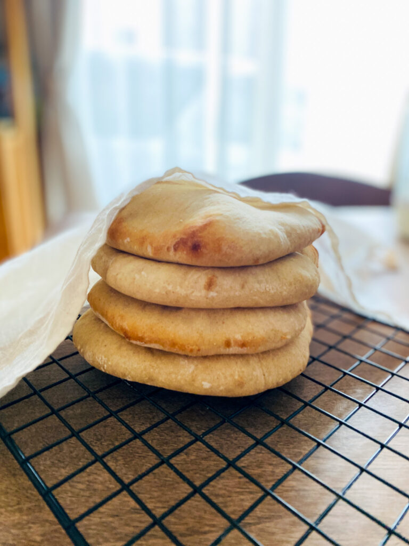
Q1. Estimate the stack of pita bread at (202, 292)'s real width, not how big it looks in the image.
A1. 0.165 m

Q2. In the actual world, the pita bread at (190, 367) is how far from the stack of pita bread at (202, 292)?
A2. 0.054 m

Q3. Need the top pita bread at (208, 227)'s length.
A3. 0.143 m

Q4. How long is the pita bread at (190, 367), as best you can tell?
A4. 0.152 m

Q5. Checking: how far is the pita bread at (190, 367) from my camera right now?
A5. 0.403 m

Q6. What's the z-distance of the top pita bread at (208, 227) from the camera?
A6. 0.387 m

